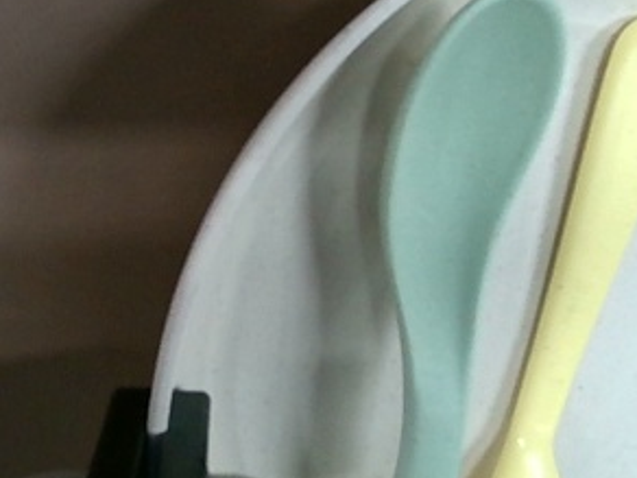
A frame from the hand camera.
* **sensor-to-pixel [118, 459] distance:** 13.6 centimeters.
* **spoon visible:** Yes.
